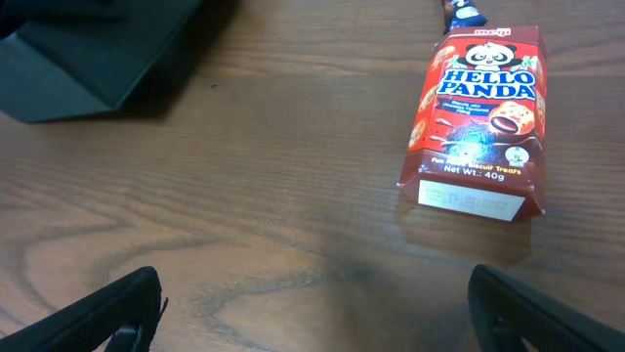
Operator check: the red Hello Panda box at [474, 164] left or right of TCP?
right
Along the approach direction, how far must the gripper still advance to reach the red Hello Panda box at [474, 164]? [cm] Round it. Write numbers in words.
nine centimetres
